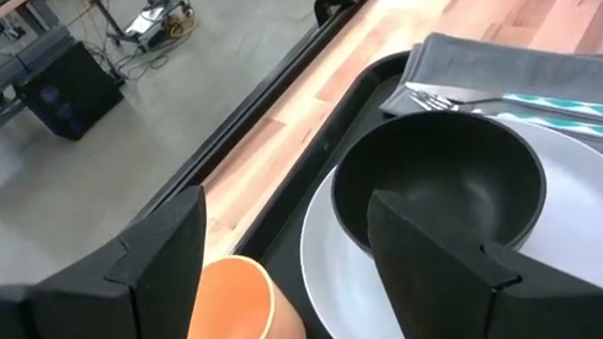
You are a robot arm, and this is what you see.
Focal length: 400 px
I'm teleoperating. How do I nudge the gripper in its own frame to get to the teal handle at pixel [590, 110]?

29.5cm to the right / 4.5cm down / 24.6cm forward

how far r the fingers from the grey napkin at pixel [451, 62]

42.6cm

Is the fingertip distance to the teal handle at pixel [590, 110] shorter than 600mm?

yes

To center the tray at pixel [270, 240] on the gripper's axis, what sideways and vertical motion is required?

0.9cm to the right / 19.3cm down

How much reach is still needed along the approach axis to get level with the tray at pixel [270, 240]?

26.0cm

